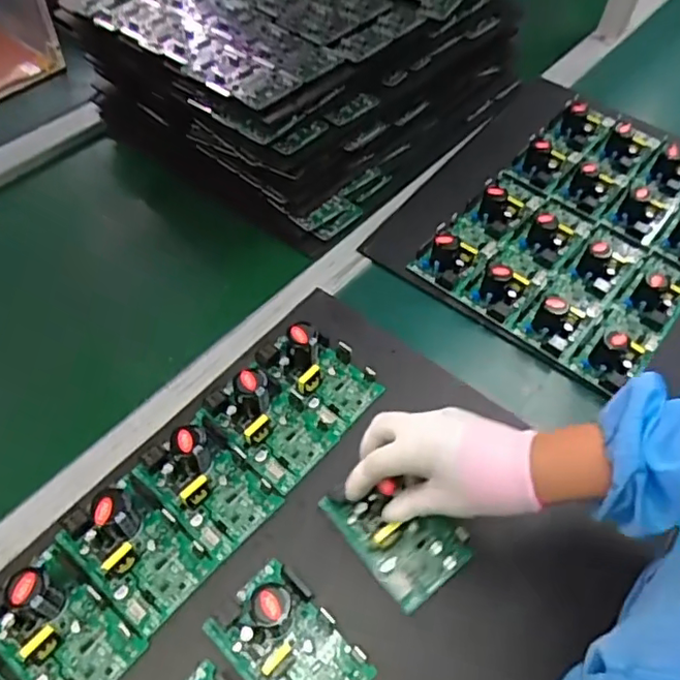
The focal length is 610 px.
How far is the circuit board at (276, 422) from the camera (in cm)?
52.7
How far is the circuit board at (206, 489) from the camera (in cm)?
49.1
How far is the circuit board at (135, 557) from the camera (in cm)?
45.8
